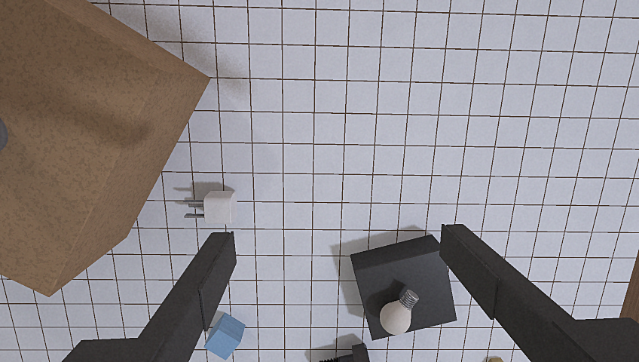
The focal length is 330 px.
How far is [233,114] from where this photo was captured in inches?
11.16

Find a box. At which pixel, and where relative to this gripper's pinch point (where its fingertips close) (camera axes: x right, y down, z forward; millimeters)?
[401, 275], offset (64, 58, 156)

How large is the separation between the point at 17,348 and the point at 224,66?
0.36 m

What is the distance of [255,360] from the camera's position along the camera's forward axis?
348mm

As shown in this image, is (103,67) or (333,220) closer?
(103,67)

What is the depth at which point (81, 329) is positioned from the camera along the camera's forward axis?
0.33m

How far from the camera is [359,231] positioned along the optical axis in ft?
1.03

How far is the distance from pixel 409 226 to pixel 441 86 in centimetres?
12.9

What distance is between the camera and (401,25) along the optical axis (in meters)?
0.27

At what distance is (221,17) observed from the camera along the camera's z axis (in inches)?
10.40

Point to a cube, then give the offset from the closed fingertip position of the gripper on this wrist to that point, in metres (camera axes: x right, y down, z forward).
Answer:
[224,336], offset (-0.097, 0.121, 0.175)

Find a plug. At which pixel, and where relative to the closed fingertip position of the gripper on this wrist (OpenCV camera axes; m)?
(215, 207), offset (-0.095, -0.003, 0.142)

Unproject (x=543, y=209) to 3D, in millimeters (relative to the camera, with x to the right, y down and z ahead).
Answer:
(212, 27, 312)

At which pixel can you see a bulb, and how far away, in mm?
(398, 314), 276 mm

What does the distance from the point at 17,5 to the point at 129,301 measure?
0.26 meters

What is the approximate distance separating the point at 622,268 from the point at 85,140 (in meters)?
0.47

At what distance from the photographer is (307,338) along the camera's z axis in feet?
1.12

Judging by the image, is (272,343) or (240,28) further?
(272,343)

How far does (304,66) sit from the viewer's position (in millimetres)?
275

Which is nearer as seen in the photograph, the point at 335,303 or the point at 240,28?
the point at 240,28

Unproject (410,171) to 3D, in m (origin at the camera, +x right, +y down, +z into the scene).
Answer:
(0.083, -0.009, 0.300)
